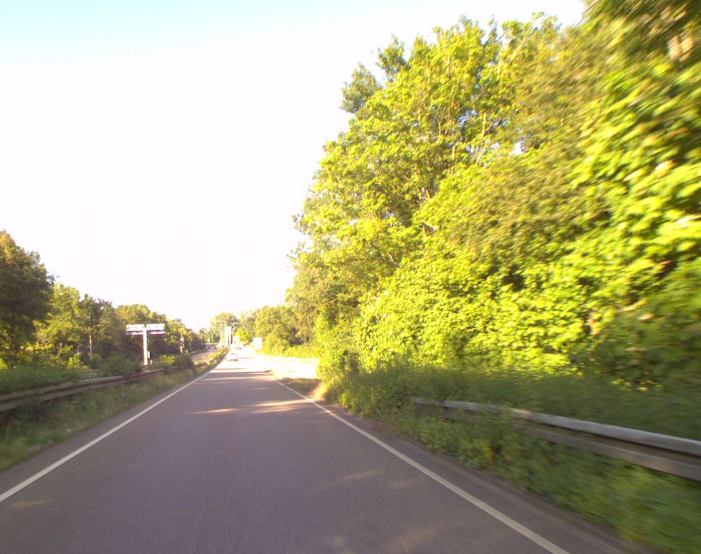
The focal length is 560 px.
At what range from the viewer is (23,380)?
960 centimetres

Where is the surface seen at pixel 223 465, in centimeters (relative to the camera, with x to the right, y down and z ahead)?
(-178, 260, 738)

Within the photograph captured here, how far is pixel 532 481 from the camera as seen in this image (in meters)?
6.20

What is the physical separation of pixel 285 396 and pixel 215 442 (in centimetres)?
1147

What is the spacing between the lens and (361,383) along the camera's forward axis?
48.3 feet

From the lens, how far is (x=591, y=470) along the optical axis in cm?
595

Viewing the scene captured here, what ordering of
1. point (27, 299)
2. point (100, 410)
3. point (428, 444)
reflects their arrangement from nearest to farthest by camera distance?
point (428, 444) < point (100, 410) < point (27, 299)

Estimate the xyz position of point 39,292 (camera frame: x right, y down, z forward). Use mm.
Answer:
(-21384, 816, 34912)

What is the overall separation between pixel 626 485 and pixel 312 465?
12.1 feet

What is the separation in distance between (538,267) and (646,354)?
356cm

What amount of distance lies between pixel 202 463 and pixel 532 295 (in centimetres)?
833

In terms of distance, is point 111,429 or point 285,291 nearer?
point 111,429

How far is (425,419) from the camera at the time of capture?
34.3 ft

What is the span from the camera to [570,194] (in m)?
11.3

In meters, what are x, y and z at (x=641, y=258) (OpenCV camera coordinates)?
(3.60, -0.16, 8.46)

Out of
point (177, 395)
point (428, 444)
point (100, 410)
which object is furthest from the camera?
point (177, 395)

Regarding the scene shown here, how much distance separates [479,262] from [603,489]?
836cm

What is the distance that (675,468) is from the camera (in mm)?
5081

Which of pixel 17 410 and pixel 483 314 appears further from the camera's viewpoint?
pixel 483 314

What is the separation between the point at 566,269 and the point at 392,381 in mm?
3761

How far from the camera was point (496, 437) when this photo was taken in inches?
285

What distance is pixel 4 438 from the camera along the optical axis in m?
8.27

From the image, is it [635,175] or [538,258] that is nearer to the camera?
[635,175]
